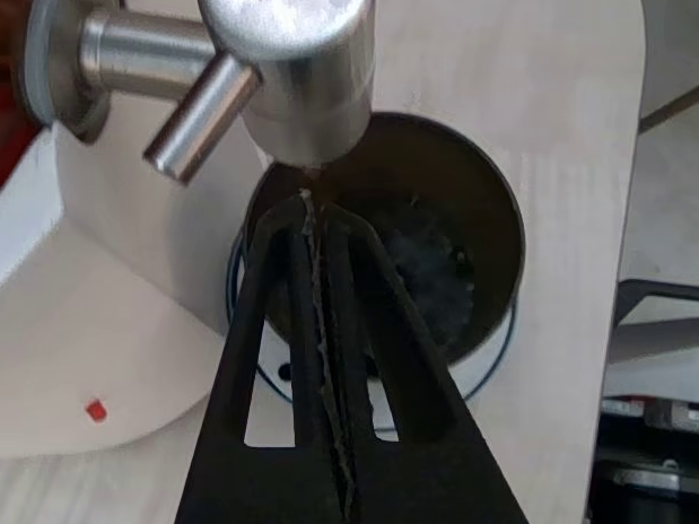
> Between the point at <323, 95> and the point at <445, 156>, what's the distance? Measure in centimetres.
11.9 centimetres
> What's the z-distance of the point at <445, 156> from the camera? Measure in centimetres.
21.9 centimetres
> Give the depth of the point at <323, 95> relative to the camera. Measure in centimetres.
10.4 centimetres
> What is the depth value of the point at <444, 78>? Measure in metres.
0.401 metres
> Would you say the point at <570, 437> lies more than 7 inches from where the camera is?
Yes
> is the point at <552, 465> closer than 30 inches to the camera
Yes
